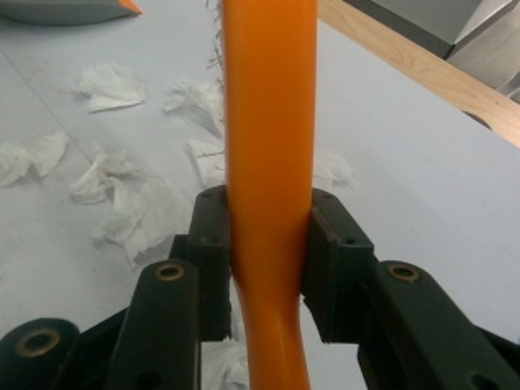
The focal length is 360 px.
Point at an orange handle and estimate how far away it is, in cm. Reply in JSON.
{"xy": [269, 27], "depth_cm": 7.9}
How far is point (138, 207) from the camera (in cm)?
22.7
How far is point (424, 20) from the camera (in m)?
1.488
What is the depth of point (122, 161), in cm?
26.0
